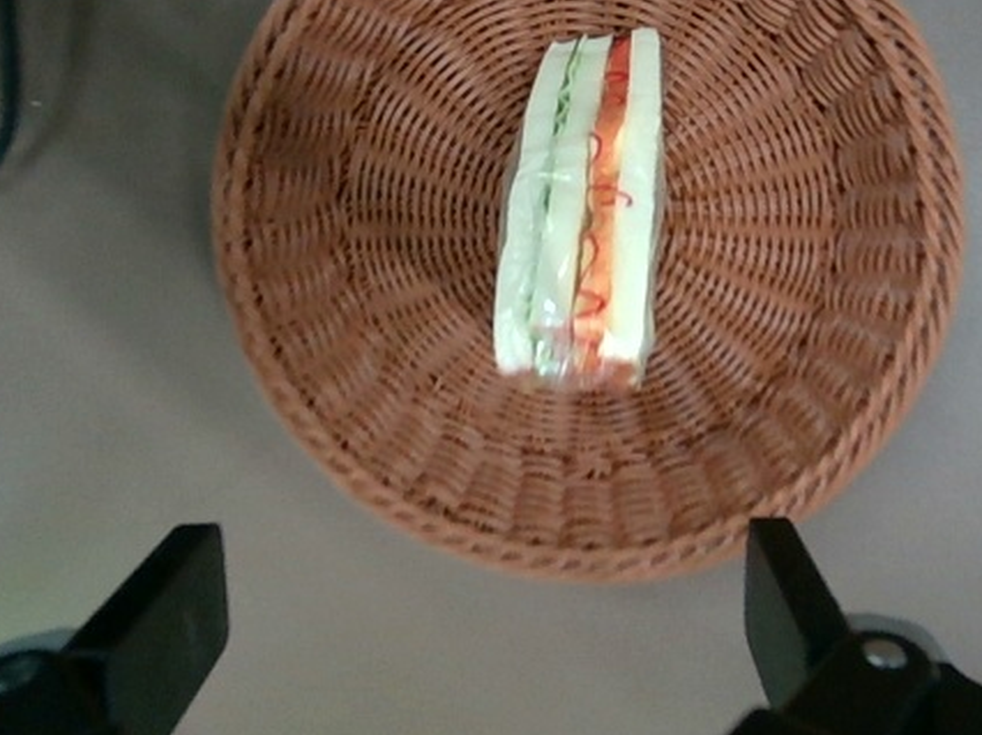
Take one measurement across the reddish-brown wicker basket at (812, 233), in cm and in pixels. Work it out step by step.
True size ~ 29.0 cm
Edges: (215, 210), (960, 210)
Apparent size = 960 - 215 = 745 px
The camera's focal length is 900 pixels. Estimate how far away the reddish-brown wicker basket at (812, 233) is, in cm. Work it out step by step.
Depth = focal length * true size / apparent size = 900 * 29.0 / 745 = 35.0 cm
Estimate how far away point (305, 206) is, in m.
0.381
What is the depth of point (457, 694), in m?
0.445
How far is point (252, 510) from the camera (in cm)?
43.6
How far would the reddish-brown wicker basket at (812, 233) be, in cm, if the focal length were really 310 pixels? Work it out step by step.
Depth = focal length * true size / apparent size = 310 * 29.0 / 745 = 12.1 cm
